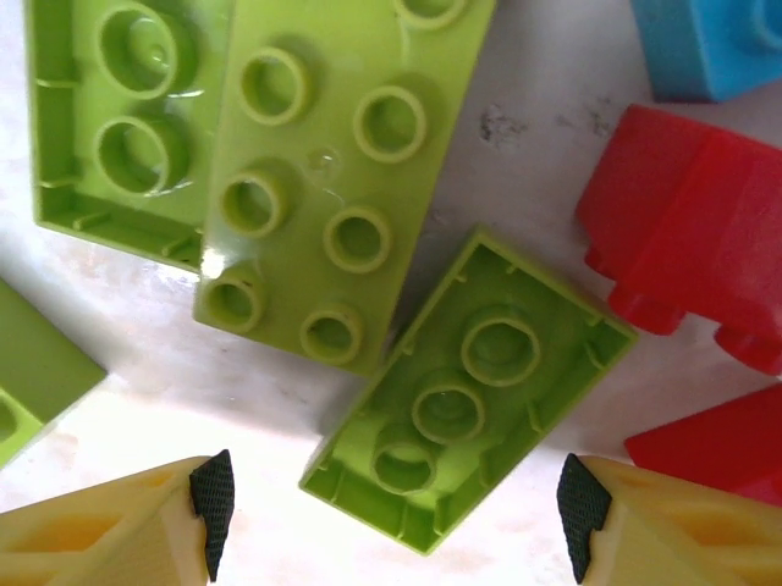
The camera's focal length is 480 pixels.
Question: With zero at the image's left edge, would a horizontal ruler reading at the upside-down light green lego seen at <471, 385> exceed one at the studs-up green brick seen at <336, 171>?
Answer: yes

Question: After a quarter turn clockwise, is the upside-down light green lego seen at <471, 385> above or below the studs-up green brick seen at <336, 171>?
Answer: below

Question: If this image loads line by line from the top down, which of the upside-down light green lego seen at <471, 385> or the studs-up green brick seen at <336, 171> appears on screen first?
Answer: the studs-up green brick

